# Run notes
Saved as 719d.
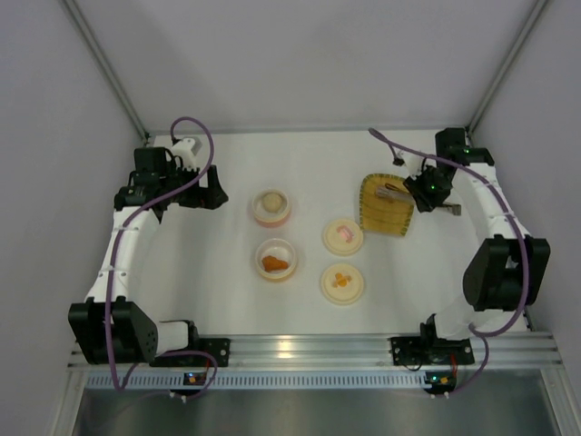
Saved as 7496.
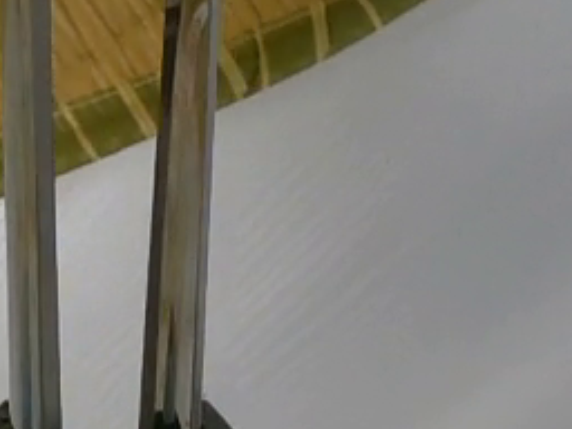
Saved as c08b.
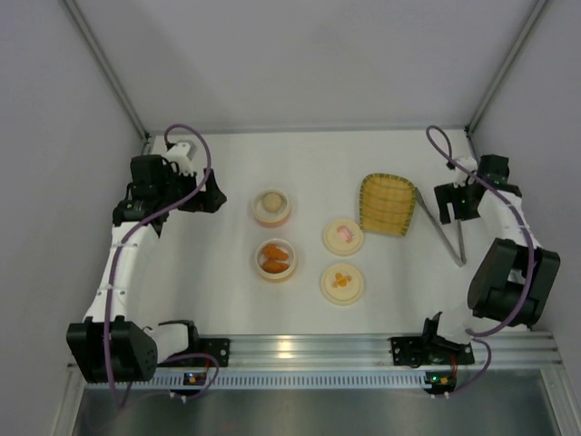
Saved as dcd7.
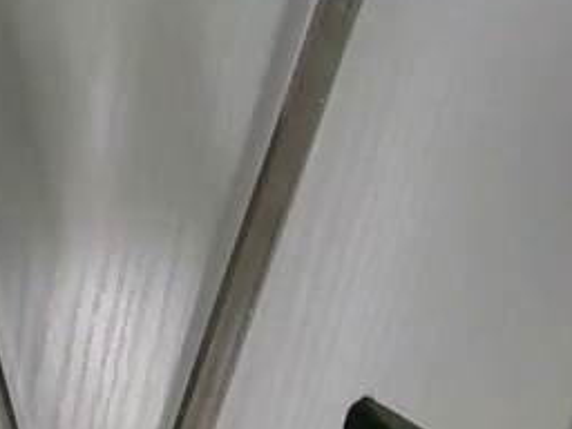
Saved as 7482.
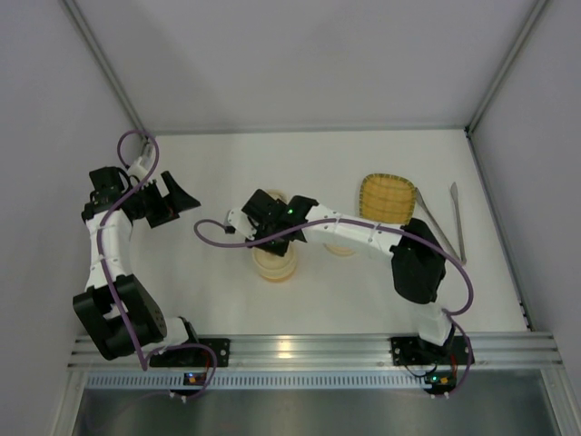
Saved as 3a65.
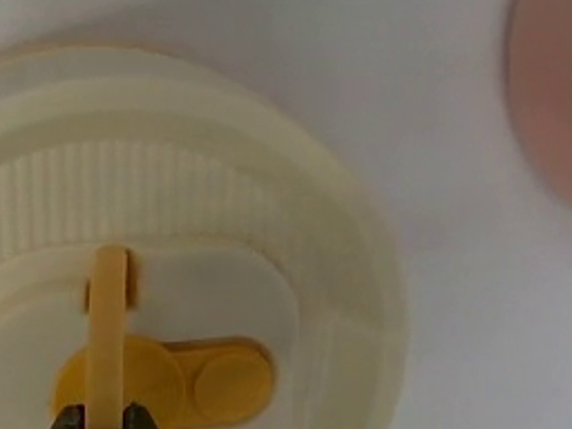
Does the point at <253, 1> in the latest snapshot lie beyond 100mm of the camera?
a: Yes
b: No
a: Yes
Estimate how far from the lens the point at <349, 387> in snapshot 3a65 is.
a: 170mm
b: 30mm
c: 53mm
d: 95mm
a: 170mm
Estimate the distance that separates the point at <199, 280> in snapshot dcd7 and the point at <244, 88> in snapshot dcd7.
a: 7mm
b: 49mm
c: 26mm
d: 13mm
b: 49mm
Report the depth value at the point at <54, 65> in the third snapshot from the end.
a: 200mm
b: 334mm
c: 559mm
a: 200mm
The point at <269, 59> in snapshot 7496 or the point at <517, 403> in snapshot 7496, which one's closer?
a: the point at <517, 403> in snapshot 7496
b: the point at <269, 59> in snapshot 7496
b: the point at <269, 59> in snapshot 7496
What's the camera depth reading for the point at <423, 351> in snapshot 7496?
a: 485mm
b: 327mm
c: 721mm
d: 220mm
b: 327mm
